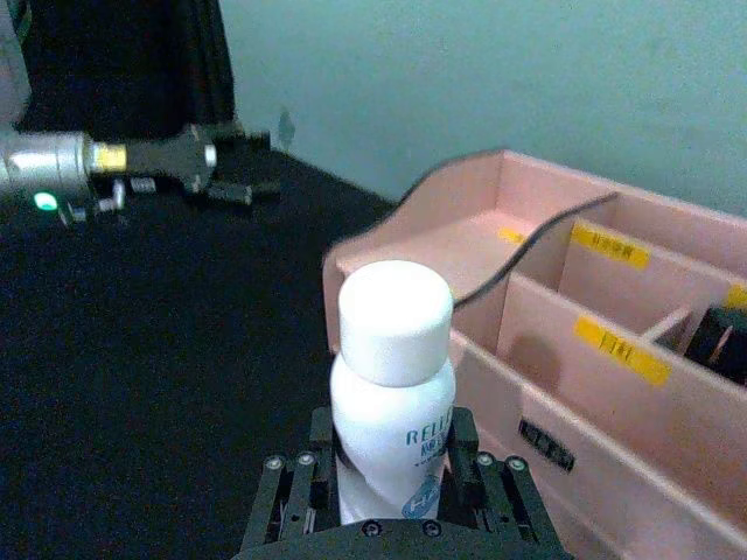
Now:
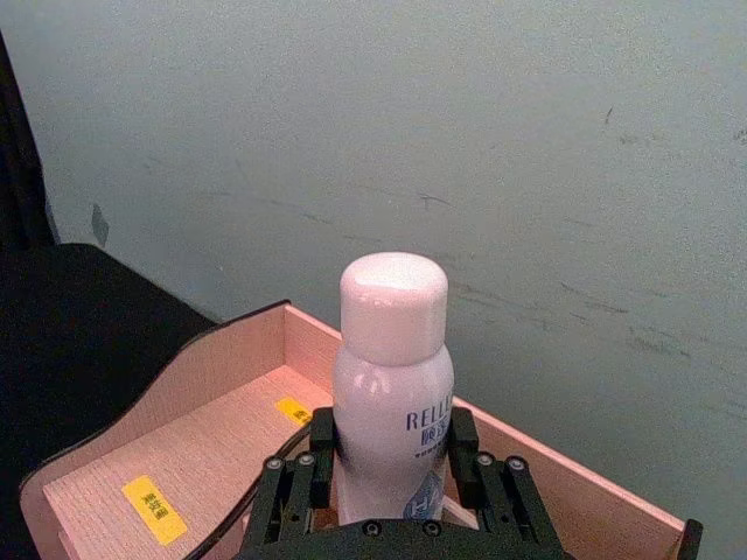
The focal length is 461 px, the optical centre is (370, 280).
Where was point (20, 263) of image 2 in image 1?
[225, 160]
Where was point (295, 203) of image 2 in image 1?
[501, 76]
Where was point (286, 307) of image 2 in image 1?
[504, 153]
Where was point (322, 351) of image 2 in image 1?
[539, 190]
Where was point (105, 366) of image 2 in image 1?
[315, 230]
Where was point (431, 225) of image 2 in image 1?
[653, 75]
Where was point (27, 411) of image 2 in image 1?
[266, 252]
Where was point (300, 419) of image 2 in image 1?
[519, 243]
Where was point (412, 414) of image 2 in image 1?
moved
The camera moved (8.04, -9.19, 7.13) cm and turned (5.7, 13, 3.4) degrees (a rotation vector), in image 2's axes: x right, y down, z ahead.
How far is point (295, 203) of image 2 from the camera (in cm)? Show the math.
Match in image 1: (501, 76)
Lens distortion: small
Without the rotation = (501, 76) rotated by (-5.7, -13, -3.4) degrees = (380, 131)
Disparity in x = 380 - 295 = 85 px
Pixels from centre = 380 - 370 = 10 px
Depth = (focal length * move right - pixels from centre * move ahead) / disparity = (461 * 8.04 - 10 * 7.13) / 85 = (3706.44 - 71.3) / 85 = 3635.14 / 85 = 42.8 cm
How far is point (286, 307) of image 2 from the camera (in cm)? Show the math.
Match in image 1: (504, 153)
Lens distortion: small
Without the rotation = (504, 153) rotated by (-5.7, -13, -3.4) degrees = (388, 201)
Disparity in y = 201 - 307 = -106 px
Pixels from centre = 201 - 280 = -79 px
Depth = (focal length * move down - pixels from centre * move ahead) / disparity = (461 * (-9.19) - (-79) * 7.13) / (-106) = (-4236.59 - (-563.27)) / (-106) = -3673.32 / (-106) = 34.7 cm
